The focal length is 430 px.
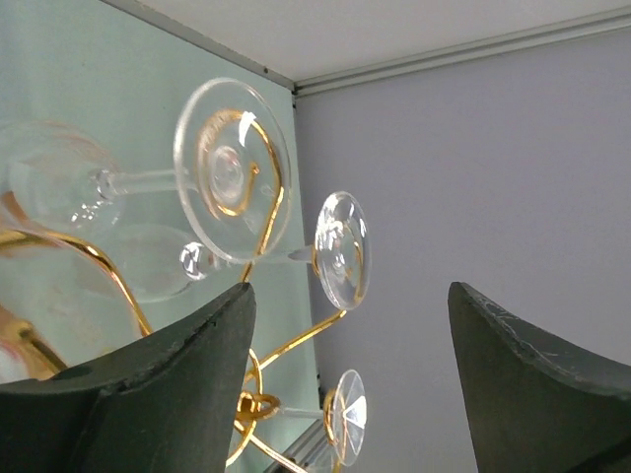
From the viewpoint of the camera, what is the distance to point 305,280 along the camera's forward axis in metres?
0.919

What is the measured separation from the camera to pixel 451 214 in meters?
0.844

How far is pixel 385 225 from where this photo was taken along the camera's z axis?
35.89 inches

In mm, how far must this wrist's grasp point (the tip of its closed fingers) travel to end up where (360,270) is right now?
117

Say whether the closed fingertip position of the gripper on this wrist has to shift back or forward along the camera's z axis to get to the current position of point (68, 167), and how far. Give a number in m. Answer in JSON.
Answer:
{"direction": "forward", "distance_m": 0.332}

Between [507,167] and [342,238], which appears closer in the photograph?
[342,238]

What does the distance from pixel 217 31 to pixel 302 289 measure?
504mm

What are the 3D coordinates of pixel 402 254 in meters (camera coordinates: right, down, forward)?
(0.189, 0.039, 0.899)

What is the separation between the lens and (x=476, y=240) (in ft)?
2.704

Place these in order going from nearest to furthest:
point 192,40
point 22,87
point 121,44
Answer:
1. point 22,87
2. point 121,44
3. point 192,40

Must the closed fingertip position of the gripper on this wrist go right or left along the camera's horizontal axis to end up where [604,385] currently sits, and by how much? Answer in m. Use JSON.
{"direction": "right", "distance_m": 0.027}

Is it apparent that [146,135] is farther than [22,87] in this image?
Yes

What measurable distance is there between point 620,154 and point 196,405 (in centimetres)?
84.5

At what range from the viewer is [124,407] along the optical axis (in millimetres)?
68

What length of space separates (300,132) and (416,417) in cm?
69.4

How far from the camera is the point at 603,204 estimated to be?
713 mm

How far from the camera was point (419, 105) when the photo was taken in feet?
2.816

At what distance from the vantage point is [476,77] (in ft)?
2.628

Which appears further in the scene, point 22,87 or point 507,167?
point 507,167

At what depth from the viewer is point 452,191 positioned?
0.840 meters

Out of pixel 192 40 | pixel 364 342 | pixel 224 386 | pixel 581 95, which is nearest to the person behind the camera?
pixel 224 386

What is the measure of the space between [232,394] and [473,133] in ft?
2.653

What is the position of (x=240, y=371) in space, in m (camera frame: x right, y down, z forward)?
(-0.022, 0.040, 0.127)

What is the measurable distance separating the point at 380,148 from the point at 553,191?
14.11 inches

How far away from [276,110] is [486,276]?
1.765ft

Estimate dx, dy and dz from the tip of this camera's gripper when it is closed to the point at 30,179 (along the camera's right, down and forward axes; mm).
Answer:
(-293, -74, 296)

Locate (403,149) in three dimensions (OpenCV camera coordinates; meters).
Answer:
(0.187, -0.184, 0.881)
